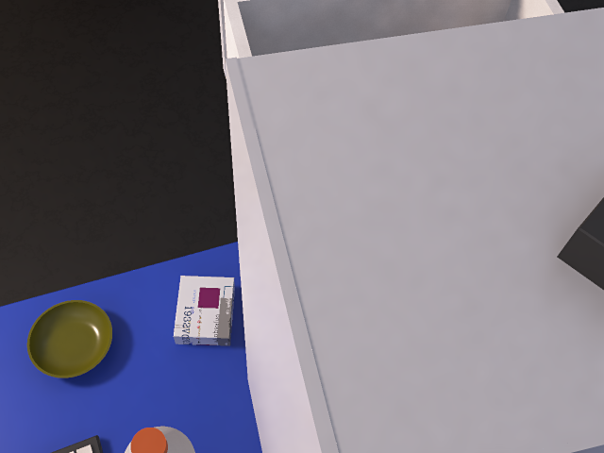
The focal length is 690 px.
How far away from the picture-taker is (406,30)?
0.511 metres

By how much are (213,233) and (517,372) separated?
1.529m

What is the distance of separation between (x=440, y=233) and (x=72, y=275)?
4.997ft

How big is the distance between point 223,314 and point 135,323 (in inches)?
4.57

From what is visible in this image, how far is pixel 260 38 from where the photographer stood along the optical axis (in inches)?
19.03

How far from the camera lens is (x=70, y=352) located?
85.5 cm

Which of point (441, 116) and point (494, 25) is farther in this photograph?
point (494, 25)

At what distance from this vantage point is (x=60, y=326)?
34.31 inches

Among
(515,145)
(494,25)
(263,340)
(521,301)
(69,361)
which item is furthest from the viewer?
(69,361)

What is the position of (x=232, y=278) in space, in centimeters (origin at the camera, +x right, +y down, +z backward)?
(-8.9, 6.8, -89.2)

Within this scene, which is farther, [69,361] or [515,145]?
[69,361]

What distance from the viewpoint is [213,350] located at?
86.8 cm

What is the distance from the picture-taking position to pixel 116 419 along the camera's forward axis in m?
0.818

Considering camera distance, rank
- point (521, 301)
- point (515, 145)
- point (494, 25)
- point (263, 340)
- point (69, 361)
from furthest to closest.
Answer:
point (69, 361) > point (263, 340) > point (494, 25) > point (515, 145) > point (521, 301)

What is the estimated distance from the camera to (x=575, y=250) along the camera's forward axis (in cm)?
31.7

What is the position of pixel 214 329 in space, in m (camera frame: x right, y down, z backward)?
(-0.108, 0.128, -0.855)

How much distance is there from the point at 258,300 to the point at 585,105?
23.4 cm

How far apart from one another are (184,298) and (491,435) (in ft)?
2.076

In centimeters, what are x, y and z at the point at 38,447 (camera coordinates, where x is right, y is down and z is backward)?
(-30.4, 25.5, -79.8)

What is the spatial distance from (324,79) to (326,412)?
186 mm

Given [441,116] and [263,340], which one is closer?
[441,116]

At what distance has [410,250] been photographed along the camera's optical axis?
0.328 meters

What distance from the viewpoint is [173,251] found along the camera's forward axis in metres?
1.760
